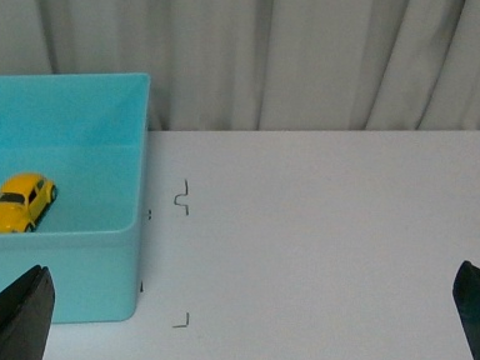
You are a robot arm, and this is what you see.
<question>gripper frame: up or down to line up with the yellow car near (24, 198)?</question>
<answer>It's down.</answer>
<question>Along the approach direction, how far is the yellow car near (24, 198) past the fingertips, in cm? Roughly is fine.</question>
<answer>32 centimetres from the fingertips.</answer>
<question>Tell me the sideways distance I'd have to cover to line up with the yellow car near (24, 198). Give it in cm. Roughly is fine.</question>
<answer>Best guess: 18 centimetres left.</answer>
